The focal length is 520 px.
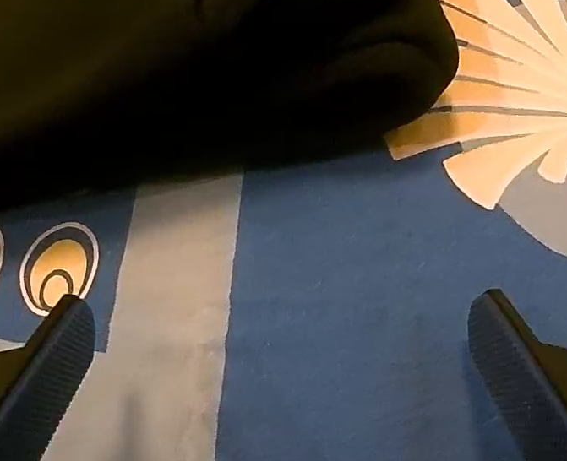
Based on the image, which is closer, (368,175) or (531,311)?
(531,311)

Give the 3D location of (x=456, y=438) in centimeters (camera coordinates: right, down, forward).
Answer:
(4.4, 5.5, 12.2)

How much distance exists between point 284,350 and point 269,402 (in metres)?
0.015

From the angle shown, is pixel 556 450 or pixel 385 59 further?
pixel 385 59

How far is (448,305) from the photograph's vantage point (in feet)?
0.455

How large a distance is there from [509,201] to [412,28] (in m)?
0.059

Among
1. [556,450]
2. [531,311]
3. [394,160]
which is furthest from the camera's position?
[394,160]

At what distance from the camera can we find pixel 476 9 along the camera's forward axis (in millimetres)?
182

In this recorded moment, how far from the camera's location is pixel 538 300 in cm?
13.2

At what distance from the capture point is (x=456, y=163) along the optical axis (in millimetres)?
157

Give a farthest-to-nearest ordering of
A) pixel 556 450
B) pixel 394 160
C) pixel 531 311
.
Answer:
pixel 394 160 → pixel 531 311 → pixel 556 450

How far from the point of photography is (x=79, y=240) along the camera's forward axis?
0.177 metres

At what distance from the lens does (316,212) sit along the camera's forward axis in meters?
0.161

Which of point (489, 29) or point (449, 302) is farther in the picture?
point (489, 29)

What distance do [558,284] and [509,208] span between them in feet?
0.092

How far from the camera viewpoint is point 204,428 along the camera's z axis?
0.456 feet

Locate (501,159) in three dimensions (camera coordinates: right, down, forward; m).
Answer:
(0.069, -0.021, 0.153)

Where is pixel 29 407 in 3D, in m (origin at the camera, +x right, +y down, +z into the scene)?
(-0.047, 0.034, 0.085)

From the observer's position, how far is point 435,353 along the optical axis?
0.438 feet

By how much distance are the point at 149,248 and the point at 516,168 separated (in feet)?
0.395

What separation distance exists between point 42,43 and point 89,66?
0.035 m

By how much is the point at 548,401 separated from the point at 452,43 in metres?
0.108

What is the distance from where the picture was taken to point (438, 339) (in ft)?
0.443
